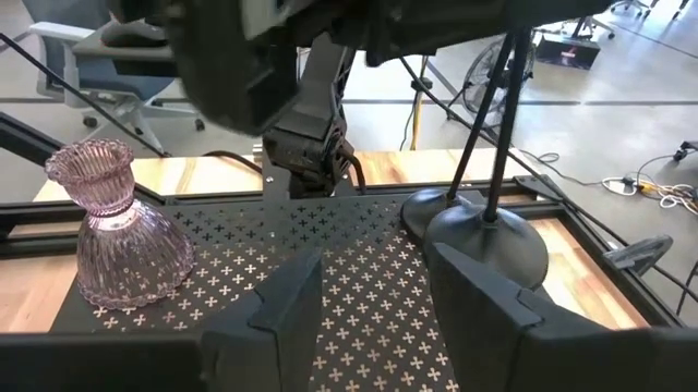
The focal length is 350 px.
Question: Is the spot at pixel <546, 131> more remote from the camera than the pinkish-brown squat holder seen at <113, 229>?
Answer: Yes.

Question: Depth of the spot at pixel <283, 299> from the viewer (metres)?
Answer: 0.067 m.

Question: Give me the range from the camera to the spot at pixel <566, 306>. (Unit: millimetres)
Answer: 403 mm.

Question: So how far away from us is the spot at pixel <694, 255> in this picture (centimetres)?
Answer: 168.9 cm.

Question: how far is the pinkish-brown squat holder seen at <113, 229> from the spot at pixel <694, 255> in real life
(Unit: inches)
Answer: 93.0 in.

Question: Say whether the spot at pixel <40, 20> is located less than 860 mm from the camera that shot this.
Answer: No.

